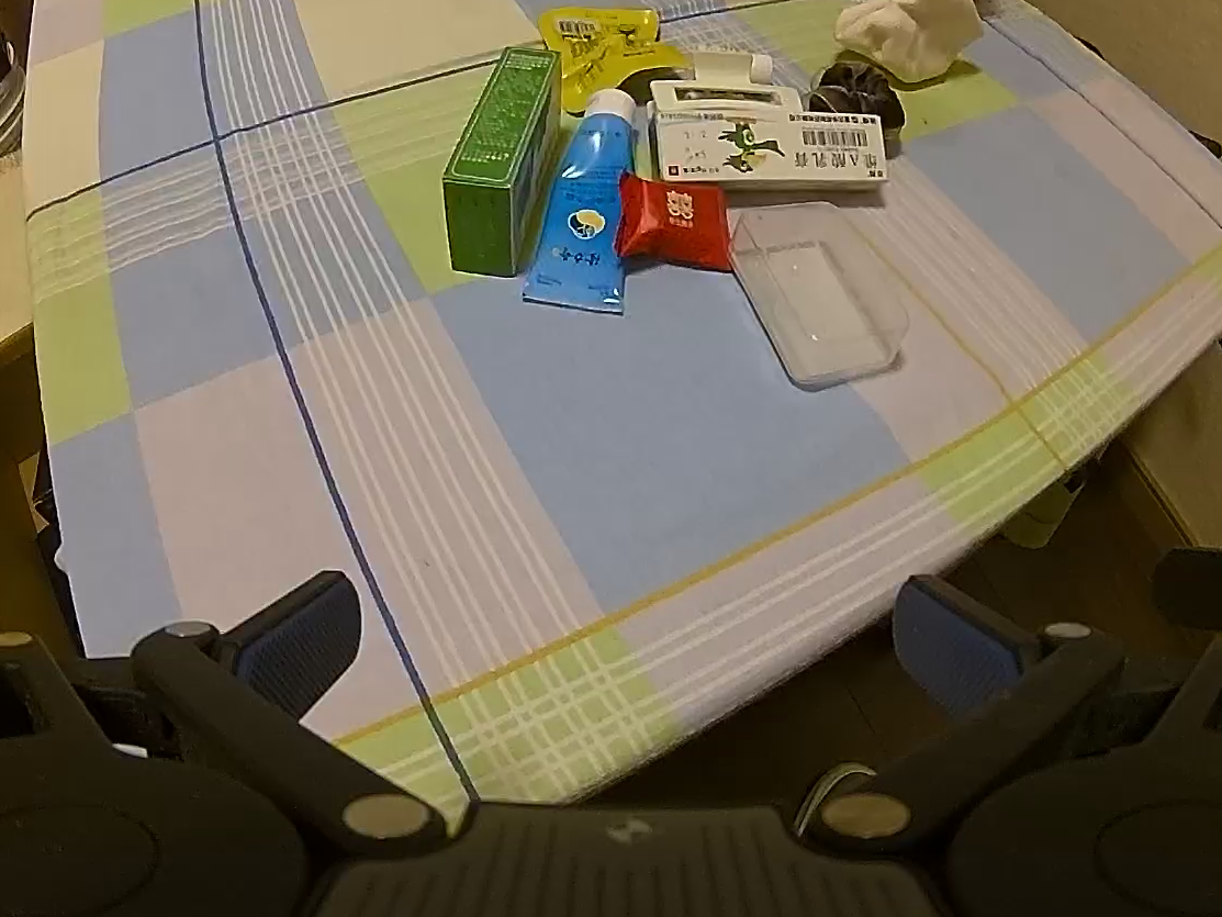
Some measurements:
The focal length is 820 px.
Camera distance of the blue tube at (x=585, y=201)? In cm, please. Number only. 40.0
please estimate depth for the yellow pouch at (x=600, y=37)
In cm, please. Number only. 48.5
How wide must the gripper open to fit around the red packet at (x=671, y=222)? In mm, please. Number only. 53
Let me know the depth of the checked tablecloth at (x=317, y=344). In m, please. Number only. 0.347
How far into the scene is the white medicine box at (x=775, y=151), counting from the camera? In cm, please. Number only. 40.8
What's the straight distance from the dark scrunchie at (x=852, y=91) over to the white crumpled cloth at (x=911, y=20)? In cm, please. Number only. 8.7
